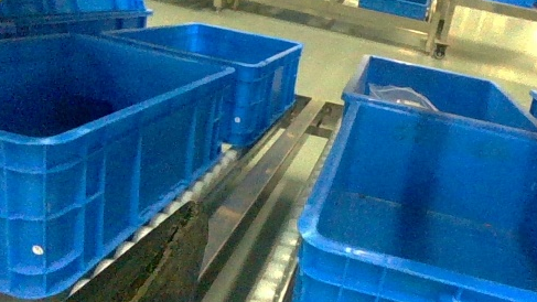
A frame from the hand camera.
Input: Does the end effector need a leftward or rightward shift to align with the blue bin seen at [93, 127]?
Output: Left.
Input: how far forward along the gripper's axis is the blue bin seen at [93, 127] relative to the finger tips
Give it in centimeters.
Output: 27.4 cm.
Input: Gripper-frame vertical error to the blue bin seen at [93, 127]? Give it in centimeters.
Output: 15.2 cm down.
